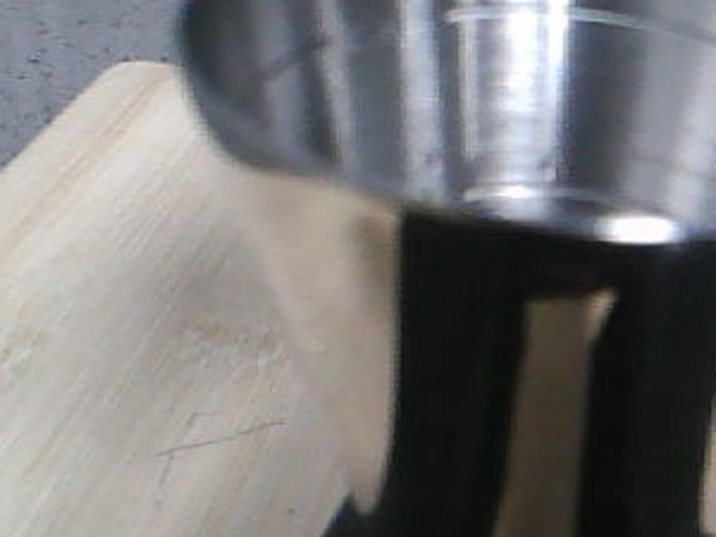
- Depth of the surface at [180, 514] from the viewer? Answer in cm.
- 18.8 cm.
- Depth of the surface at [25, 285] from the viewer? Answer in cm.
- 23.4 cm.
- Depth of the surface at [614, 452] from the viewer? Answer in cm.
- 7.2 cm.
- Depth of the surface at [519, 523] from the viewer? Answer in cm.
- 7.8 cm.
